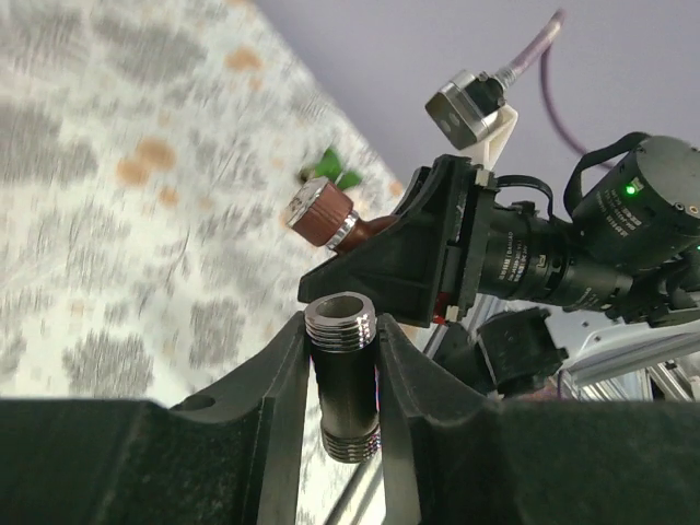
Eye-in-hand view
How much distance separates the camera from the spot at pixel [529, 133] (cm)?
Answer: 66.7 cm
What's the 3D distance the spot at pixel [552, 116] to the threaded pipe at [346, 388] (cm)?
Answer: 66.0 cm
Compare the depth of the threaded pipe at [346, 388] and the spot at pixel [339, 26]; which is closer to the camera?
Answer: the threaded pipe at [346, 388]
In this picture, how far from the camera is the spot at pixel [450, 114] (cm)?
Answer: 26.3 cm
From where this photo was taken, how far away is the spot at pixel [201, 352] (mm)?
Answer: 360 mm
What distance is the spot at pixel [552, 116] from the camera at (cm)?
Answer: 64.2 cm
